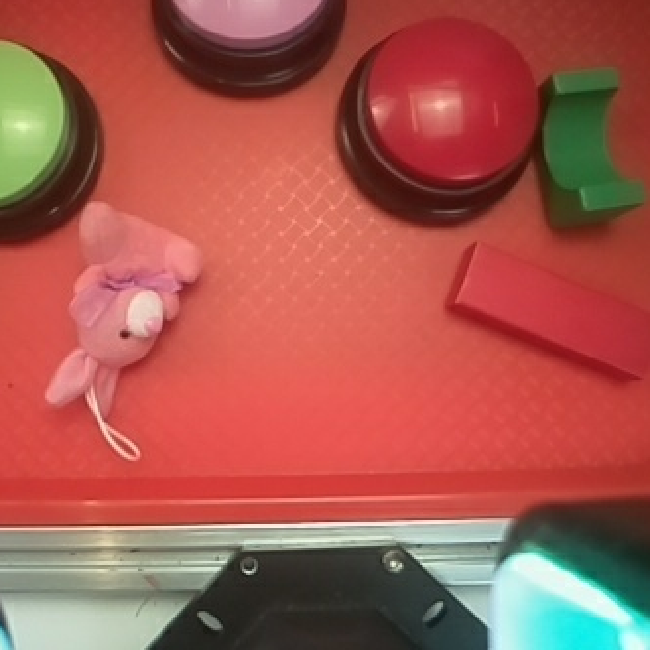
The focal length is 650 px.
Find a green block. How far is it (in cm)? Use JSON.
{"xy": [584, 188], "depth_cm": 27.9}
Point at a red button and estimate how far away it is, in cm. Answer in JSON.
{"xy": [452, 95], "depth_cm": 25.7}
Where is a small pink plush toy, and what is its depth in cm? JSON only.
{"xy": [132, 278], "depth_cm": 26.4}
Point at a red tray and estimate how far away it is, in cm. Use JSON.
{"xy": [312, 390], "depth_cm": 28.7}
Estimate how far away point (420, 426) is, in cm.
28.7
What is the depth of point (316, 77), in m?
0.294
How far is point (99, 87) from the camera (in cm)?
29.2
